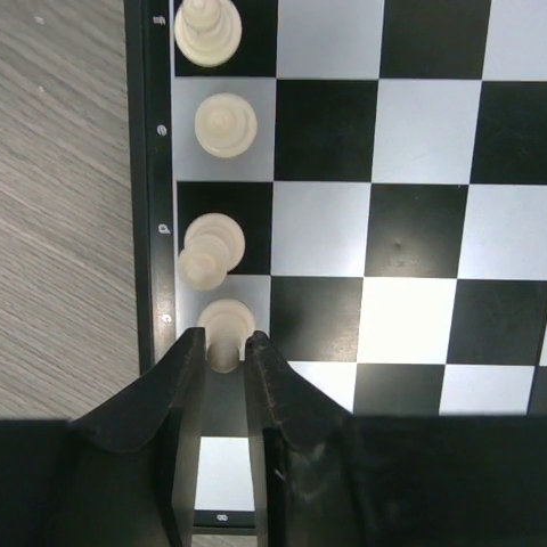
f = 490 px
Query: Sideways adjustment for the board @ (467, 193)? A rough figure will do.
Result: 8 cm right.
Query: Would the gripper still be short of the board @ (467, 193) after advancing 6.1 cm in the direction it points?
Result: no
